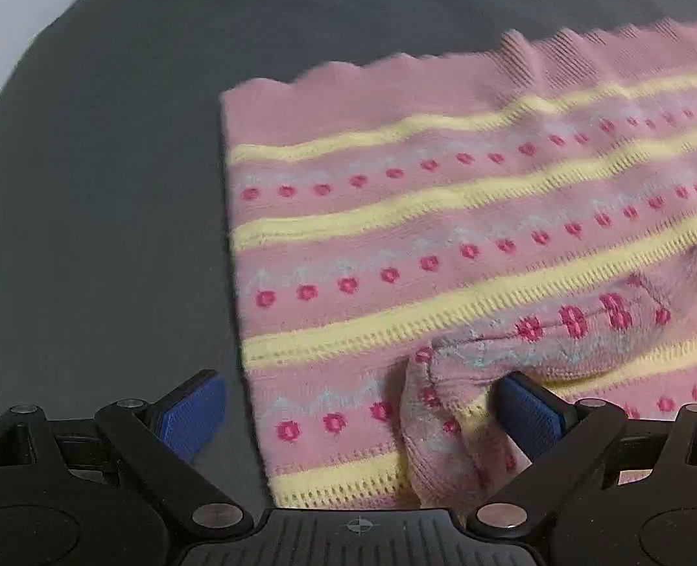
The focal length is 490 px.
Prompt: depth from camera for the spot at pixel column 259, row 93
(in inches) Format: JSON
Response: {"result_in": 10.4}

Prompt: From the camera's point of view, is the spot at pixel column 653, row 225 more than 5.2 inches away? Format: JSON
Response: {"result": true}

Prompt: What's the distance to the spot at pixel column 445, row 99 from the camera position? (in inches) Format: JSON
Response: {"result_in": 9.6}

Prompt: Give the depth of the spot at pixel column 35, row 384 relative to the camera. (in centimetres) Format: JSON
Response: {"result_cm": 19.2}

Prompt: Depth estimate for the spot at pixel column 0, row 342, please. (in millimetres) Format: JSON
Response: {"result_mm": 206}

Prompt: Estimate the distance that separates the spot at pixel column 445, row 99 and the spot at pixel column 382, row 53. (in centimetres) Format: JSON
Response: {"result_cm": 5.9}

